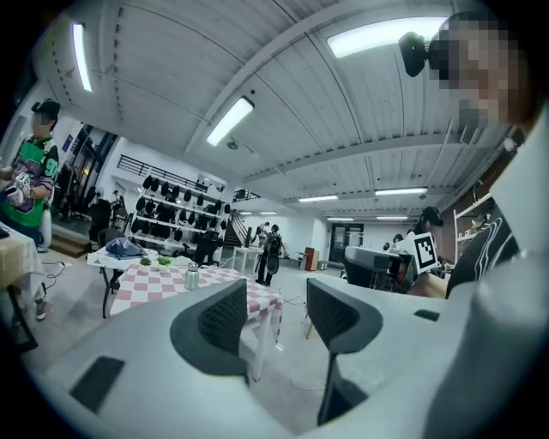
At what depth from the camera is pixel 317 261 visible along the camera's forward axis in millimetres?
5497

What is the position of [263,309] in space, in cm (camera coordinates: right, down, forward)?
(-7.1, 49.7, 60.3)

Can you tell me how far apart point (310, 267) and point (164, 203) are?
17.511 feet

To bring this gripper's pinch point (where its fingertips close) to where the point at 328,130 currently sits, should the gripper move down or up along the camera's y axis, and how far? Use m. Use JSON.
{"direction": "up", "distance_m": 1.438}

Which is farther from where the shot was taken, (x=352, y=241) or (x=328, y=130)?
(x=352, y=241)

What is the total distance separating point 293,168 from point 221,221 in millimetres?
2124

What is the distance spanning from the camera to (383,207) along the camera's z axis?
4.090m

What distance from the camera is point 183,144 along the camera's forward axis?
2.450m

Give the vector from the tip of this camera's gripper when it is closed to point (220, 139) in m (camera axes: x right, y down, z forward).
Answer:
(-0.911, -1.312, 1.692)

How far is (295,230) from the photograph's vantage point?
568.3cm

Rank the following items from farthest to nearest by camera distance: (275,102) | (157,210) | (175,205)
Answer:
(175,205) > (157,210) > (275,102)

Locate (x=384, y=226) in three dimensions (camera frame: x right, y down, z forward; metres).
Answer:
(4.474, 0.395, 4.465)

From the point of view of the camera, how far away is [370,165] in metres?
2.286

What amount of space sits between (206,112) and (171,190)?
5.576 ft

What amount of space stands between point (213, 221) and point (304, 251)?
12.672ft

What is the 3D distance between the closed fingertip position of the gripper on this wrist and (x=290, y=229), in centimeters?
575.5

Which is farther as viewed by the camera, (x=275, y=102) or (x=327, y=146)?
(x=327, y=146)

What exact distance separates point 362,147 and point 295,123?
3.898 feet

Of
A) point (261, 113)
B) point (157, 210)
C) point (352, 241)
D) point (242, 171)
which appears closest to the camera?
point (261, 113)

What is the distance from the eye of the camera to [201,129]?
5.960 ft

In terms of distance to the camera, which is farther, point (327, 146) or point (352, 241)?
point (352, 241)

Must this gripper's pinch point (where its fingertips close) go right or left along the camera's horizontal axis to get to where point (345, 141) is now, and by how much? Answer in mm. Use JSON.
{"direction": "right", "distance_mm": 1165}

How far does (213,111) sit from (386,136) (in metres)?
2.668

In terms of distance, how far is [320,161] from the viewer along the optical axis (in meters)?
2.321

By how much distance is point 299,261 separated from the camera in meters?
5.375

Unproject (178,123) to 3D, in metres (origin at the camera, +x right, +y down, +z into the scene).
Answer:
(-1.875, -1.807, 1.784)

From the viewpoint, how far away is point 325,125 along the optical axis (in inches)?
65.67
